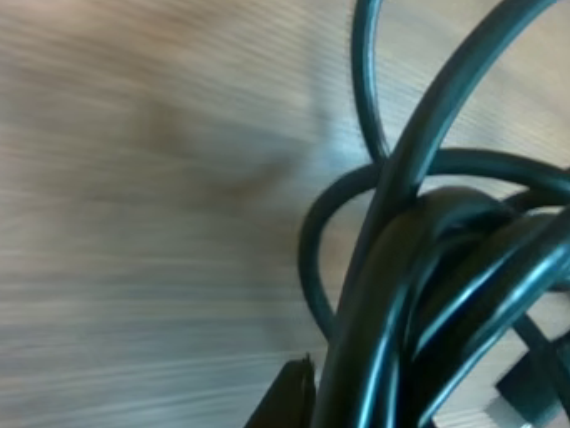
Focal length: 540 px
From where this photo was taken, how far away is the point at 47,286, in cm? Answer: The depth is 15.0cm.
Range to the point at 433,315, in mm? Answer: The camera is 76mm from the point at 433,315.
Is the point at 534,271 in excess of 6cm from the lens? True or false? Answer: True.
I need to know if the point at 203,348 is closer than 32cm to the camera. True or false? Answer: True.
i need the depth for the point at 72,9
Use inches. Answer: It's about 5.3in away.
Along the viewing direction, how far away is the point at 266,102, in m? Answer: About 0.176m.
